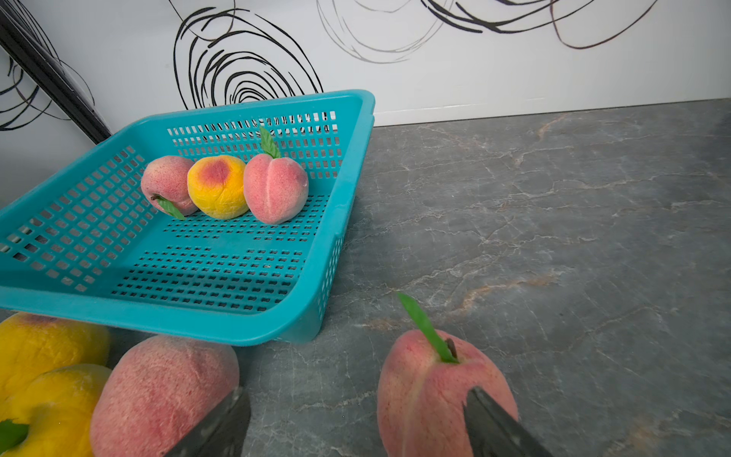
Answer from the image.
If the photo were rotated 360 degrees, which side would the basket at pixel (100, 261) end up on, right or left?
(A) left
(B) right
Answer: A
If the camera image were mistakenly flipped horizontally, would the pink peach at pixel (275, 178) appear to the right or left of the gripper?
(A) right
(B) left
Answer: A
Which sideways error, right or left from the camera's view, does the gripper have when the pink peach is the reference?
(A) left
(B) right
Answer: B
